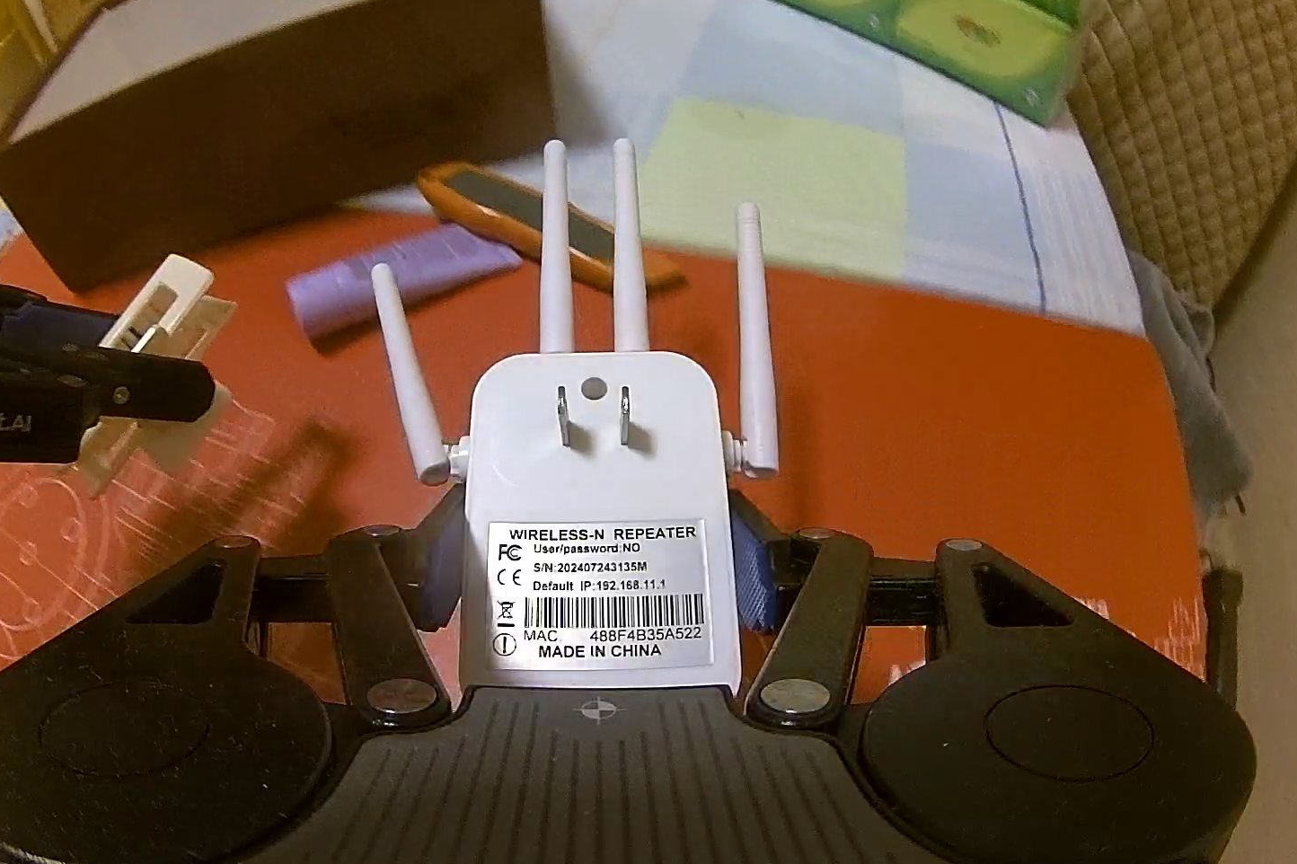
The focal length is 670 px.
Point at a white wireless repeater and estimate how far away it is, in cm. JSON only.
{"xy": [591, 463], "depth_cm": 12.9}
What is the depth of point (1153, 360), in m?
0.260
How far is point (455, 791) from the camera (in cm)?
4.5
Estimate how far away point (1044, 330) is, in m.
0.278
